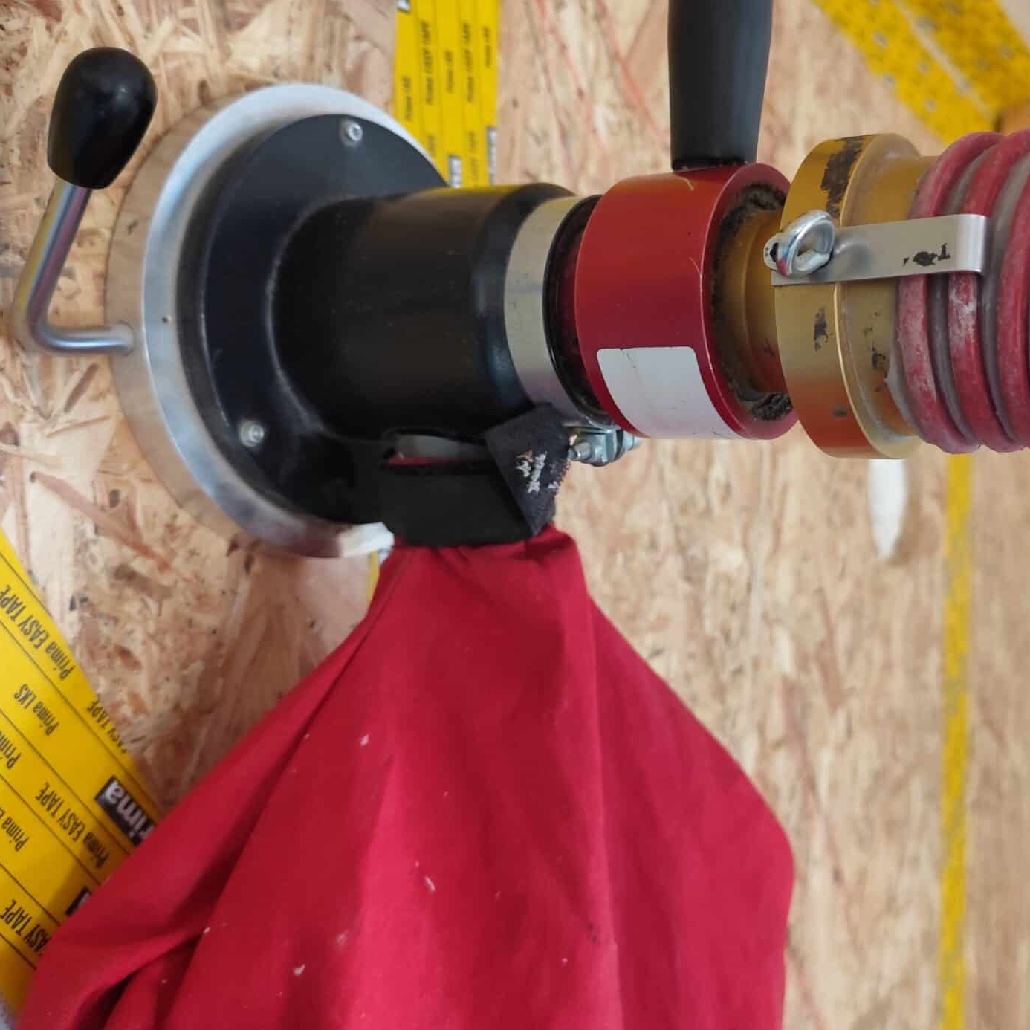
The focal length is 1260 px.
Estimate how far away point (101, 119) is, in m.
0.313
